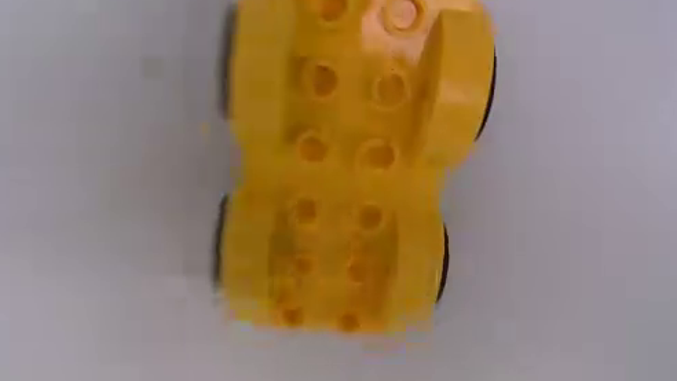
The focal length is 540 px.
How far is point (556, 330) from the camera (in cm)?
18.9
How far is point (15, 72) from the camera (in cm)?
14.8
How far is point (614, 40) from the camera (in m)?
0.15
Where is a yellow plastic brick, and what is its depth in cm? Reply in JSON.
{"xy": [361, 68], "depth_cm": 12.7}
